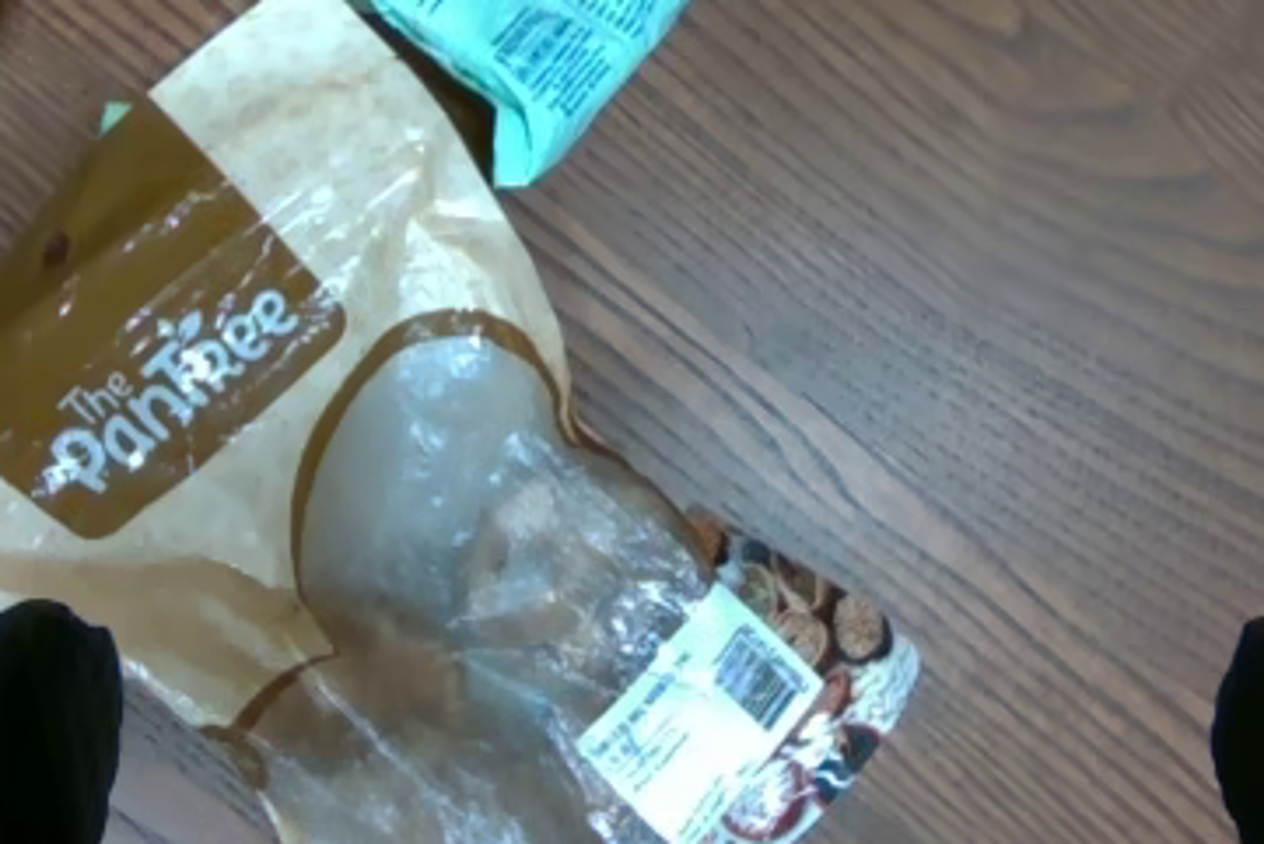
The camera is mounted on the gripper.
Q1. How wide must the gripper open to fit around the white barcode label @ (712, 705)? Roughly is fine. Reply in plain English.
A1. Probably around 0.05 m.

Q2. camera to the white barcode label @ (712, 705) distance pls
Roughly is fine. Reply in plain English.
A2. It's about 0.25 m away.

